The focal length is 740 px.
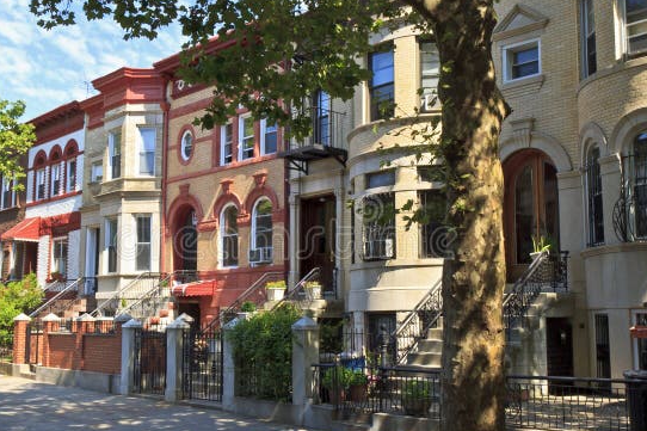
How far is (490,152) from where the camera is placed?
6.90 meters

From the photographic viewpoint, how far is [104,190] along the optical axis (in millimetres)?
27552

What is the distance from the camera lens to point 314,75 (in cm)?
1008

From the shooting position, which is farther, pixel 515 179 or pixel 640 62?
pixel 515 179

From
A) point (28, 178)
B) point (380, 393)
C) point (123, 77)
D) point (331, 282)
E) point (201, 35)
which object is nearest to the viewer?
point (201, 35)

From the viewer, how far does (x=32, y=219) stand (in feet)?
105

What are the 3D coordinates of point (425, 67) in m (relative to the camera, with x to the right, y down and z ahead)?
(2.50, -3.63, 18.47)

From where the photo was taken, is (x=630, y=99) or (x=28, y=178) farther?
(x=28, y=178)

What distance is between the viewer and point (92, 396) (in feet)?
54.9

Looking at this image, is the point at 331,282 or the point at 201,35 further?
the point at 331,282

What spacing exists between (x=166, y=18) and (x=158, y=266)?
59.4 feet

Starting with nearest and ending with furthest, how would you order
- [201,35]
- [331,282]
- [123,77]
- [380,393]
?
[201,35]
[380,393]
[331,282]
[123,77]

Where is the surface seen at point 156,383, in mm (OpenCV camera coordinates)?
(-3820, 3860, 16883)

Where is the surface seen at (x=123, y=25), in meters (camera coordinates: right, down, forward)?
(-2.42, -2.29, 8.94)

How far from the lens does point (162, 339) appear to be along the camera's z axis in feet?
54.8

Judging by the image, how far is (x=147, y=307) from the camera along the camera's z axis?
24167 millimetres

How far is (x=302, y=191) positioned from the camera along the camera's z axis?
21.4 m

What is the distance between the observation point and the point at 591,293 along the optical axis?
14.4 metres

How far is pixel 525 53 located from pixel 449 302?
11903 mm

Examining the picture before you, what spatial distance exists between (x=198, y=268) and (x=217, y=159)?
364 cm

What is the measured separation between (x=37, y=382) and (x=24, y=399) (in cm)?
337

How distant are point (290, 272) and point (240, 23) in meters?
12.9

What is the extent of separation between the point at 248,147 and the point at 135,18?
1487cm
